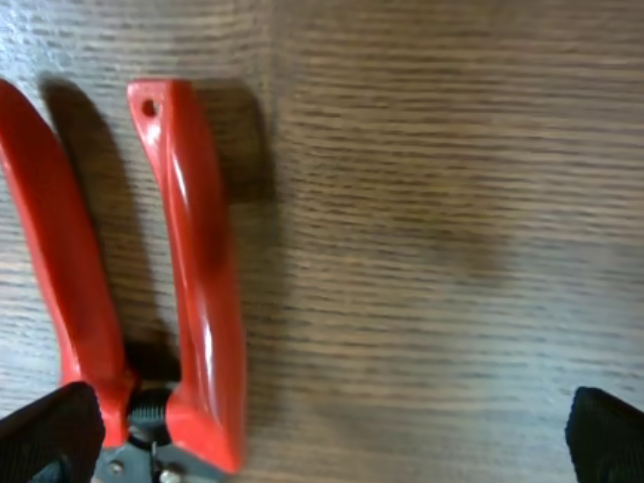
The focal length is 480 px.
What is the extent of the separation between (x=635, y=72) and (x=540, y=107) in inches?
0.79

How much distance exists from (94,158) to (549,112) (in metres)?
0.103

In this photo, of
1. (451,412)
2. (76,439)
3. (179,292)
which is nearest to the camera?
(76,439)

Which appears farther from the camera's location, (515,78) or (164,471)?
(164,471)

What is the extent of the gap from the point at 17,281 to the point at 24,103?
0.049 meters

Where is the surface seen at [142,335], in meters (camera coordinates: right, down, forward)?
(-0.048, 0.025, 0.130)

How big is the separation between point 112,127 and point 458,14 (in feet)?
0.262

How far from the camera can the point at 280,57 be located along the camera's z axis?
0.336ft

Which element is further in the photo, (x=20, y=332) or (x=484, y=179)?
(x=20, y=332)

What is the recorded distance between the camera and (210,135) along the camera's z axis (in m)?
0.106

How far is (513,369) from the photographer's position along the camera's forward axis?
0.408 ft

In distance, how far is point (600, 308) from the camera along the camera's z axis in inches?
4.58

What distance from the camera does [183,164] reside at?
0.098 meters

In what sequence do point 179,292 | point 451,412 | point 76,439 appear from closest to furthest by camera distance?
1. point 76,439
2. point 179,292
3. point 451,412

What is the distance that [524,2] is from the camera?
0.095m

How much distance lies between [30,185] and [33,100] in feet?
0.069

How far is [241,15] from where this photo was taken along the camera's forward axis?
0.329 feet

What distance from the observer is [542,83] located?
3.94 inches

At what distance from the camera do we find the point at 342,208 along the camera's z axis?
11.3 cm

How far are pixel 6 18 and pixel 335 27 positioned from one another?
0.071 meters

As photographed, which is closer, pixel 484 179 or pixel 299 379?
pixel 484 179

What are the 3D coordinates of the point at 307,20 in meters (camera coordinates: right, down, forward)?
(-0.003, -0.046, 0.100)

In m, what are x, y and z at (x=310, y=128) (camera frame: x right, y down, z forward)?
(-0.003, -0.025, 0.107)
